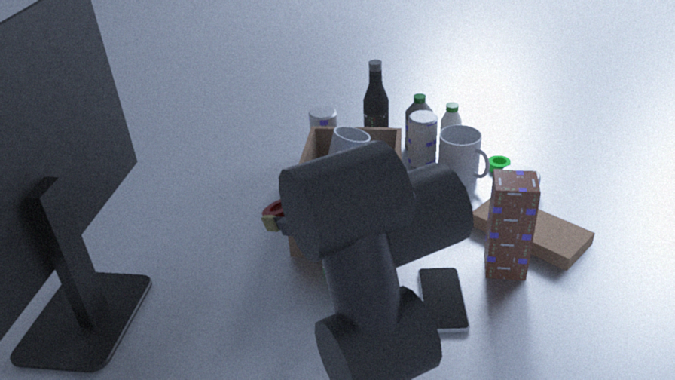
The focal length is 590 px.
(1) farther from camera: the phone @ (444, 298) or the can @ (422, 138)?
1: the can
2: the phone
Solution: 1
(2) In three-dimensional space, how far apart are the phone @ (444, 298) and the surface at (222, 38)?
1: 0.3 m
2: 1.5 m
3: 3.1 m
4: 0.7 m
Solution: 2
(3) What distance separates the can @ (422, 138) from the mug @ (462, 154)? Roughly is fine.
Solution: 0.1 m
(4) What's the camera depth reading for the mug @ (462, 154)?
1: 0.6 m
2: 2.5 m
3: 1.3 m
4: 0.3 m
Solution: 3
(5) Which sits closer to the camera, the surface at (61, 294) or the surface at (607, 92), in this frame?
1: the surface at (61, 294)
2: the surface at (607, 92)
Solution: 1
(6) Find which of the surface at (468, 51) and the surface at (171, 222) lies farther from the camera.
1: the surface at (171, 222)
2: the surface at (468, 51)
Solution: 2
